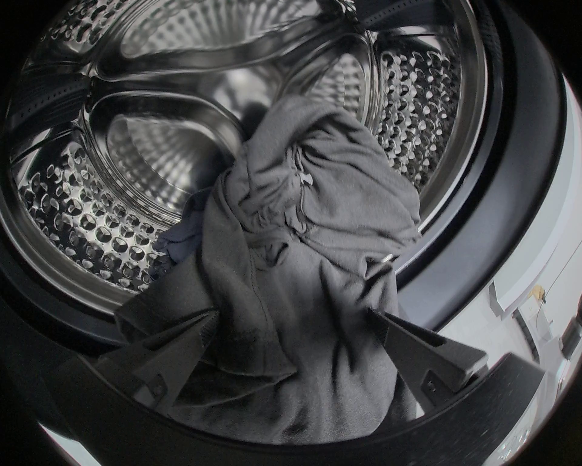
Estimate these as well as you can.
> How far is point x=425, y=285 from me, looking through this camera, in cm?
10.2 centimeters
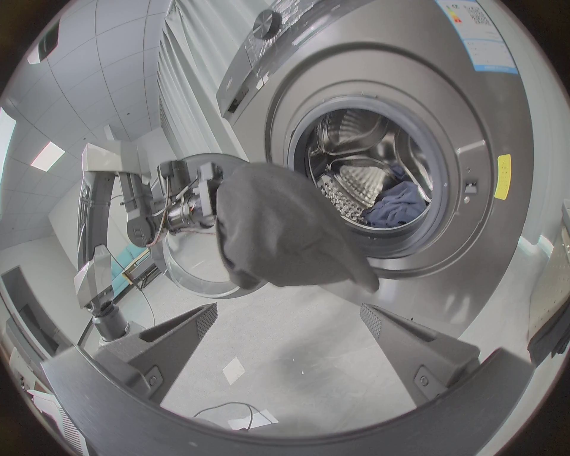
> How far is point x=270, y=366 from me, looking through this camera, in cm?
44.0 centimeters
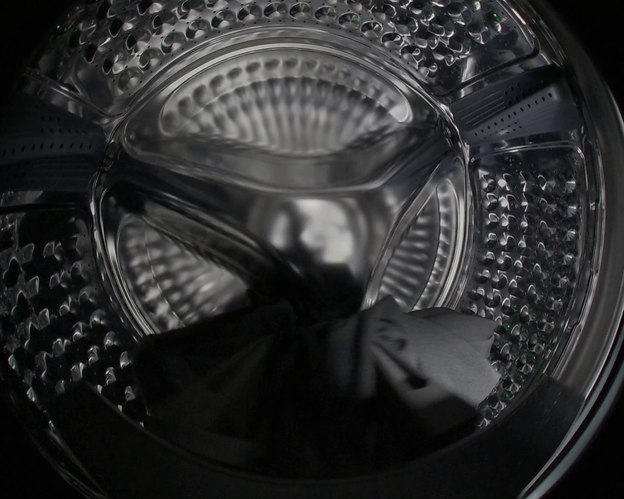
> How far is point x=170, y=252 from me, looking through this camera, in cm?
13.1 centimeters
